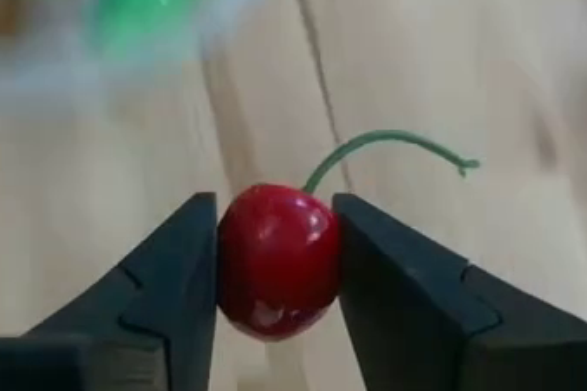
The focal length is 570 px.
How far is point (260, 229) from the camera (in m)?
0.09
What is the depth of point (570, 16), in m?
0.23
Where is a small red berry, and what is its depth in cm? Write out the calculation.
Location: (277, 229)
Edges: (279, 185), (279, 339)
Apparent size = 339 - 185 = 154 px
Physical size ≈ 2.6 cm
Depth = focal length × physical size / apparent size = 570 × 2.6 / 154 = 9.6 cm
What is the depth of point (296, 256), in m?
0.09
